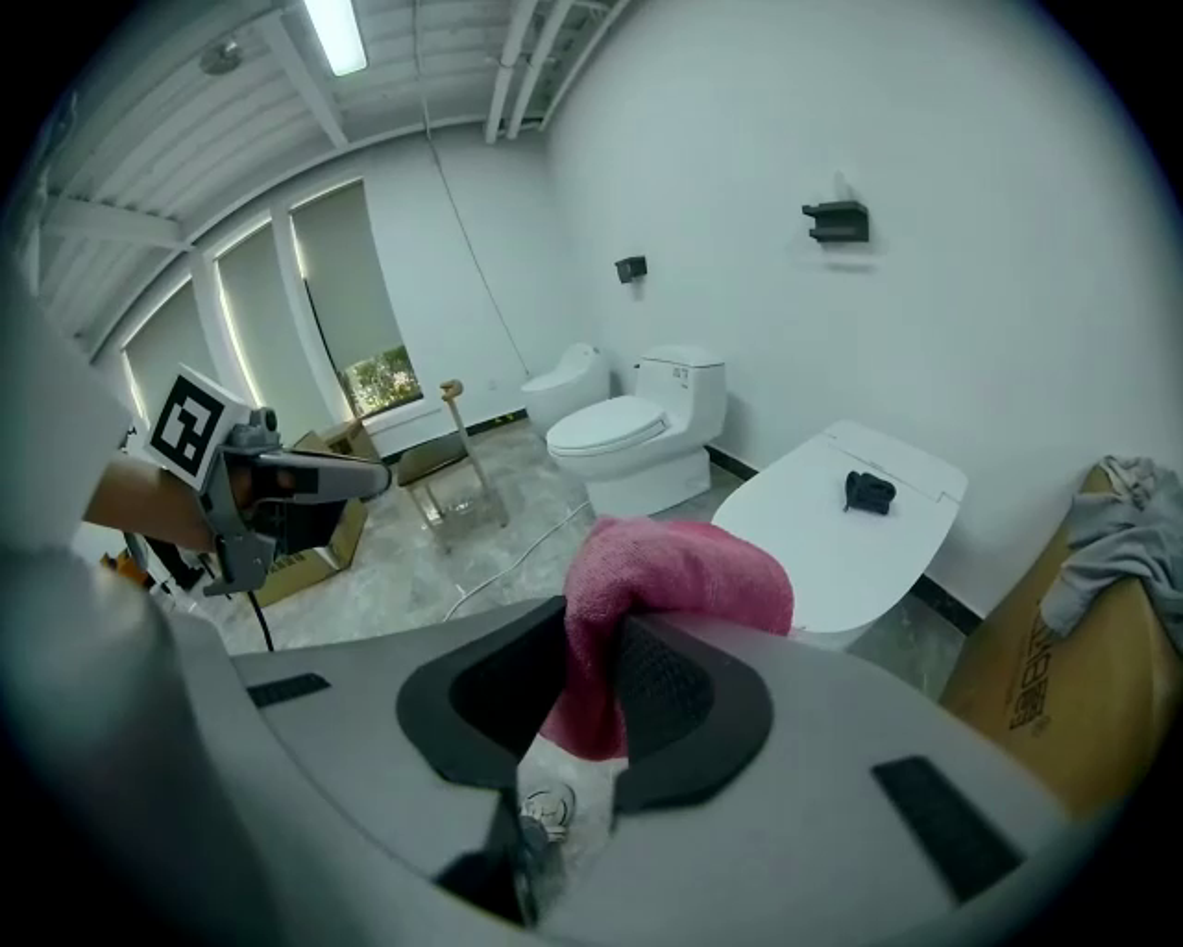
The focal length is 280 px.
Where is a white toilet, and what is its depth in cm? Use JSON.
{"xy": [577, 383], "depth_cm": 183.9}
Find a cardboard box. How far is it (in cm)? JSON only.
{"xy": [342, 544], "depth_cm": 120.3}
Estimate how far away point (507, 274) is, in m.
2.018
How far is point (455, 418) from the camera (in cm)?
104.8
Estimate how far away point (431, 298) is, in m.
1.901
